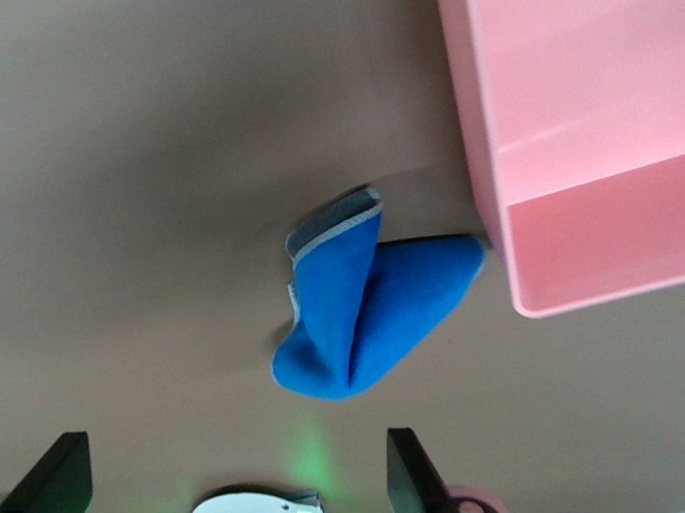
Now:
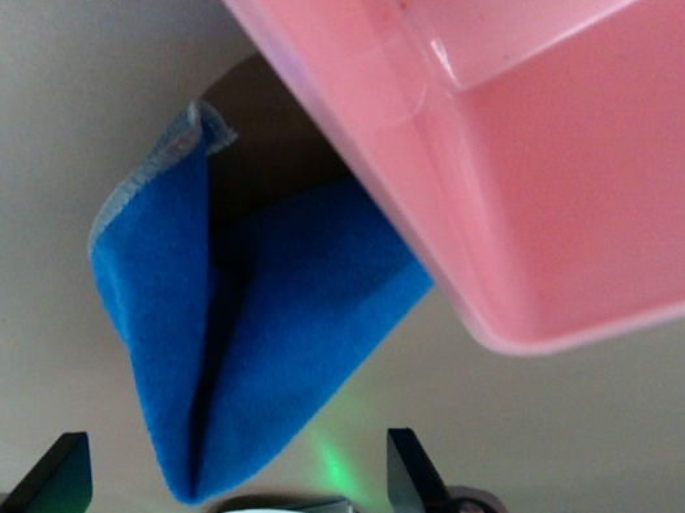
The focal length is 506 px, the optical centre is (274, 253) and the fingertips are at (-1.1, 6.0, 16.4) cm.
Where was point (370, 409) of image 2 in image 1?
[374, 409]
